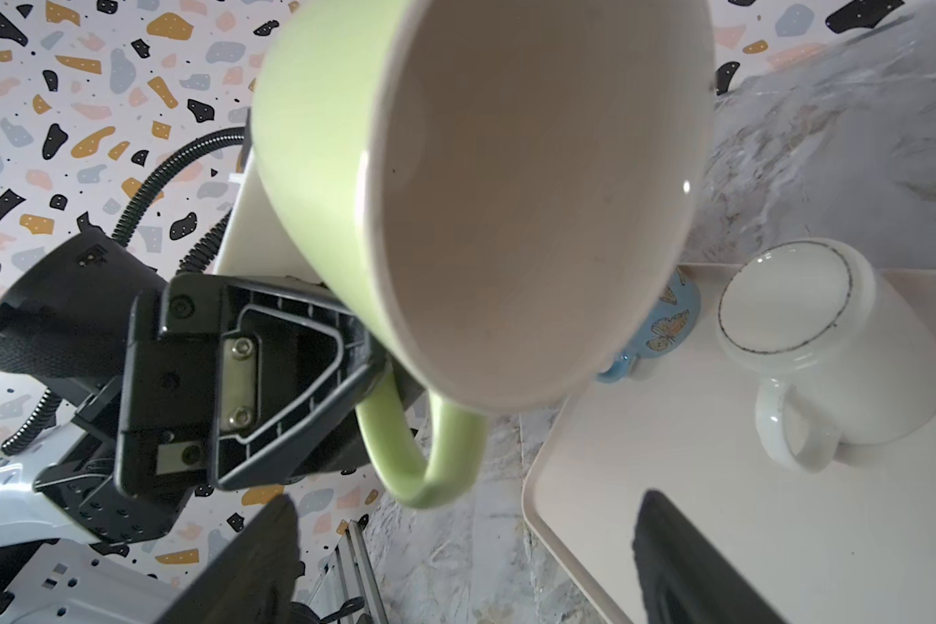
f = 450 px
How wide must the gripper open to fit around the handle at x=775, y=399 (centimetres)?
Answer:
~3.0 cm
How far does the camera sit from the handle at x=775, y=399 (centimetres)?
Answer:
~23.9 cm
I'd like the real length of the handle at x=775, y=399, please. (in centimetres)
Answer:
~5.2 cm
